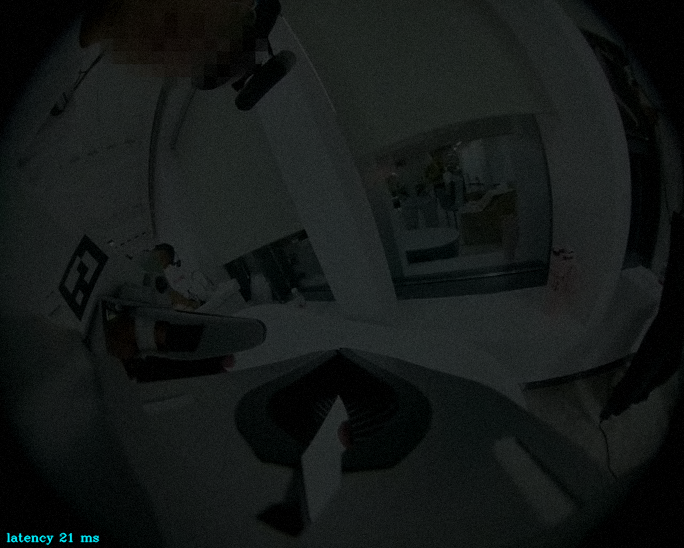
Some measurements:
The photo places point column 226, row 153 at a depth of 704 mm.
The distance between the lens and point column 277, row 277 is 1295 mm.
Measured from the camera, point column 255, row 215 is 826 mm away.
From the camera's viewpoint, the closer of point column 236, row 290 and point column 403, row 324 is point column 403, row 324.
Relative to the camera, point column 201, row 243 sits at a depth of 1275 mm.
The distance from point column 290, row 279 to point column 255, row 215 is 637 mm.
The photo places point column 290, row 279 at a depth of 1336 mm.
